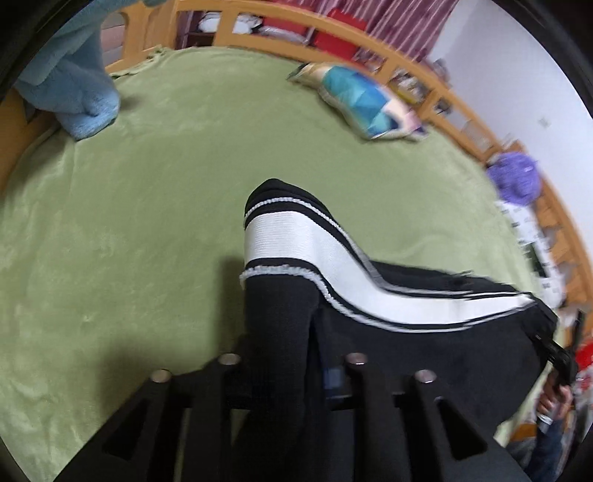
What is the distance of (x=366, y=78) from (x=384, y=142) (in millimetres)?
203

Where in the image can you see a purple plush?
(515,178)

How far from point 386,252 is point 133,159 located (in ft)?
1.119

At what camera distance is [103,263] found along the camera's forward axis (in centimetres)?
14.8

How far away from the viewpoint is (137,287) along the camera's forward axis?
15.2cm

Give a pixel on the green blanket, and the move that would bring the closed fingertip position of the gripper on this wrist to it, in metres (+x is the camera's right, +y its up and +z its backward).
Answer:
(148, 185), offset (-0.158, 0.114, -0.072)

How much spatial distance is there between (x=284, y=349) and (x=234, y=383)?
0.085 feet

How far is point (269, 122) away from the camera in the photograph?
0.342m

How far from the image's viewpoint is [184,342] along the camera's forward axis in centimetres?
14.6

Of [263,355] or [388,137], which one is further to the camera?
[388,137]

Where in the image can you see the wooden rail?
(272, 44)

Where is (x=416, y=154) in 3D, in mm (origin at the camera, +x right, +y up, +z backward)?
(348, 294, -529)

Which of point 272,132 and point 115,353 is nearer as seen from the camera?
point 115,353

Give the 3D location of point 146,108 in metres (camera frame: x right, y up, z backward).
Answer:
(-0.258, 0.264, -0.275)

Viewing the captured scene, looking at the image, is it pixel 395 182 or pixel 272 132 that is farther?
pixel 395 182

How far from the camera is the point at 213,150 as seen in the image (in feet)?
0.856

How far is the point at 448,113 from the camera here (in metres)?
1.488

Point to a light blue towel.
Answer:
[70, 85]

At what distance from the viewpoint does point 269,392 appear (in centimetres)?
7.9

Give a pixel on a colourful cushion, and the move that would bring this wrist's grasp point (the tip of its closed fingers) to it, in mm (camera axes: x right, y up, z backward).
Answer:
(363, 104), offset (158, 379, -276)

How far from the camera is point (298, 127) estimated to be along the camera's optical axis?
0.362 meters

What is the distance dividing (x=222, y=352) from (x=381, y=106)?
0.553m

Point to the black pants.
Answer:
(296, 241)
